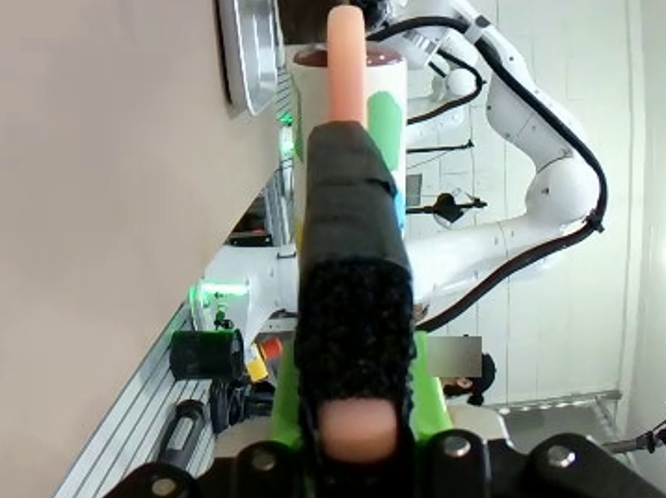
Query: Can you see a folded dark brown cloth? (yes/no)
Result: no
